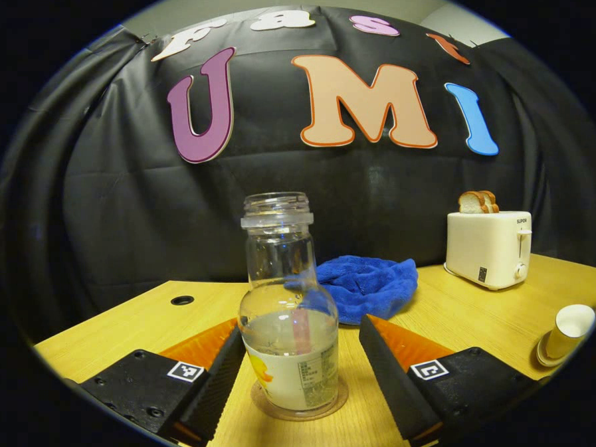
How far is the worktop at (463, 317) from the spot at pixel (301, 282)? about 28 cm
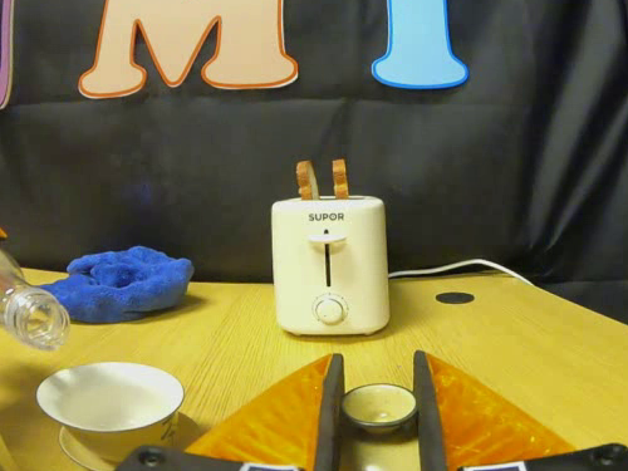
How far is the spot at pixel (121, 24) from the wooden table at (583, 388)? about 86 cm
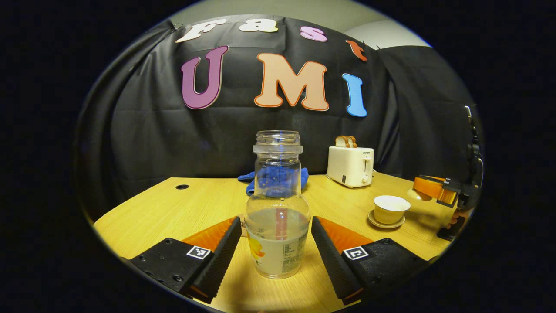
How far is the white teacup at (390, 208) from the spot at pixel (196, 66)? about 87 cm
